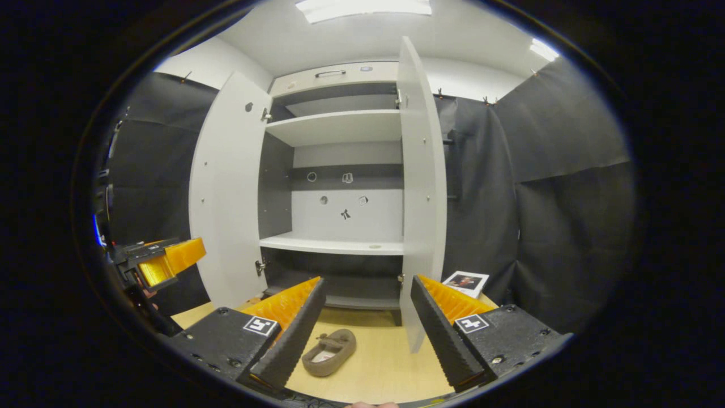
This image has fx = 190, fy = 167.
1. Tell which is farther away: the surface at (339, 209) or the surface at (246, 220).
Seen from the camera, of the surface at (339, 209) and the surface at (246, 220) the further one is the surface at (339, 209).
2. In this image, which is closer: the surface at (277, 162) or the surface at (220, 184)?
In the depth comparison of the surface at (277, 162) and the surface at (220, 184), the closer one is the surface at (220, 184).
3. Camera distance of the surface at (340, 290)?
From where the picture was taken, the surface at (340, 290) is about 55.1 centimetres away.
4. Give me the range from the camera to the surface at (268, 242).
Seen from the camera, the surface at (268, 242) lies at a depth of 52.1 centimetres.
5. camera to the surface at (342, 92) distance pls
By my estimate, the surface at (342, 92) is 56.5 centimetres from the camera.
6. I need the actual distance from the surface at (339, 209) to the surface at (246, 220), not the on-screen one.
The distance of the surface at (339, 209) from the surface at (246, 220) is about 39.8 centimetres.
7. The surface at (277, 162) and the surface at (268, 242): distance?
Straight-line distance, the surface at (277, 162) to the surface at (268, 242): 35.7 centimetres.
